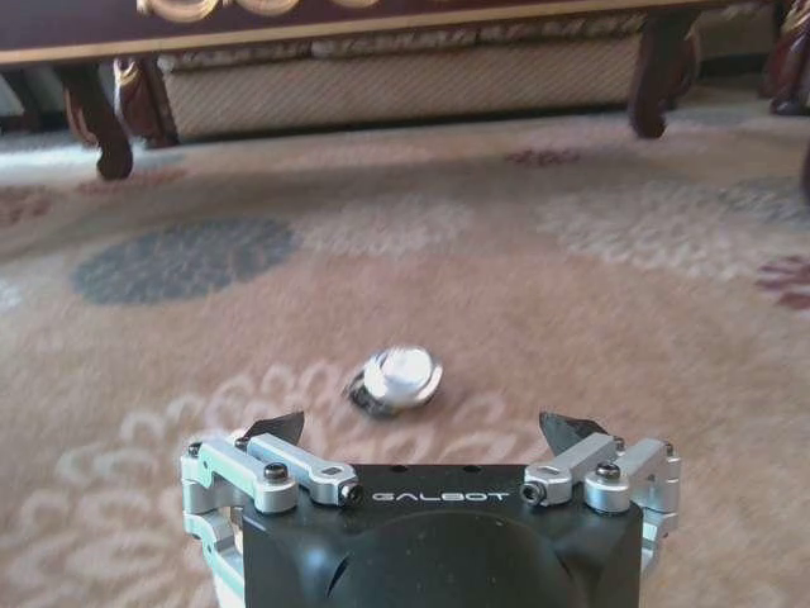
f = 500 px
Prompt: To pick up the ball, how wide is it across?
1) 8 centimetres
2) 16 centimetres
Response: 1

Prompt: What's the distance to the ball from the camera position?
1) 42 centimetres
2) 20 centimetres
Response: 1

